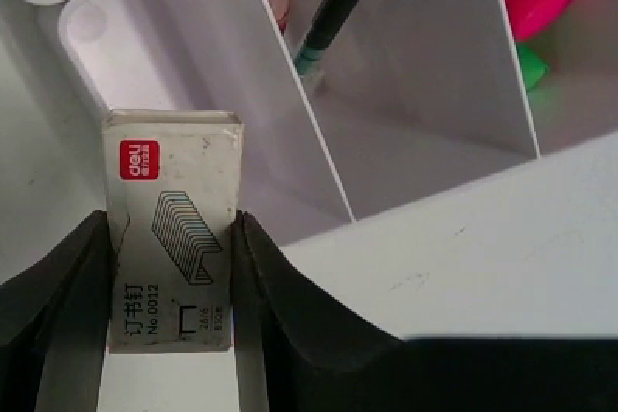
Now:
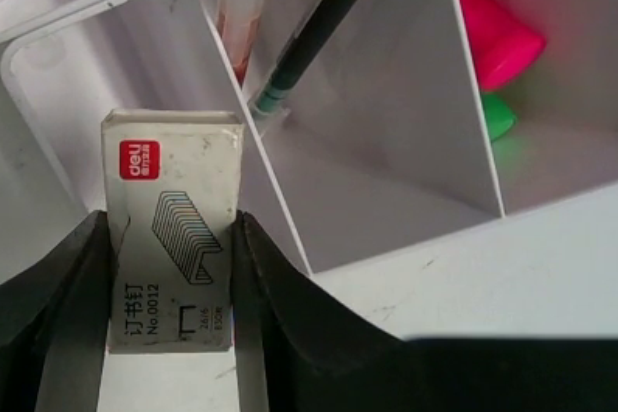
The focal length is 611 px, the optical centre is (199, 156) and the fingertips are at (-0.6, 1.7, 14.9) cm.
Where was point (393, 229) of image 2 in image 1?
[432, 176]
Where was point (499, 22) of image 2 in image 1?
out of view
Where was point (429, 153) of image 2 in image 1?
[464, 102]
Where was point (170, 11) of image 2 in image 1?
out of view
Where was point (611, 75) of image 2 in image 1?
out of view
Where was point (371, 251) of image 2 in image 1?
[413, 195]
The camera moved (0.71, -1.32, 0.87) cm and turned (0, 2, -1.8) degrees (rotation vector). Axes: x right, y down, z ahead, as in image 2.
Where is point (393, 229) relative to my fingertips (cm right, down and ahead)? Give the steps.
Same point in image 1: (432, 176)
Lens distortion: small
Without the rotation = (432, 176) rotated by (0, -2, 1.8) degrees = (407, 183)
Parallax in y = 183 - 229 = -46 px
Pixels from centre = 183 - 156 = 27 px
Depth = (focal length * move down - pixels from centre * move ahead) / parallax = (611 * (-1.32) - 27 * 0.87) / (-46) = (-806.52 - 23.49) / (-46) = -830.01 / (-46) = 18.0 cm
Right of the camera = (x - centre x) * depth / focal length = (393 - 199) * 18.0 / 611 = 5.7 cm
Down from the camera = (y - centre y) * depth / focal length = (229 - 156) * 18.0 / 611 = 2.2 cm
From the fingertips = (right, down, depth) - fingertips = (5.7, 2.2, 18.0) - (-0.6, 1.7, 14.9) = (6.3, 0.5, 3.1) cm
Between the fingers? no
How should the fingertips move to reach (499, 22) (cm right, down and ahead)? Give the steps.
Same point in image 1: out of view, so can't triangulate
Depth: about 18.1 cm
Right of the camera = (x - centre x) * depth / focal length = (499 - 199) * 18.1 / 611 = 8.9 cm
Down from the camera = (y - centre y) * depth / focal length = (22 - 156) * 18.1 / 611 = -4.0 cm
From the fingertips = (right, down, depth) - fingertips = (8.9, -4.0, 18.1) - (-0.6, 1.7, 14.9) = (9.5, -5.7, 3.2) cm
Between the fingers? no
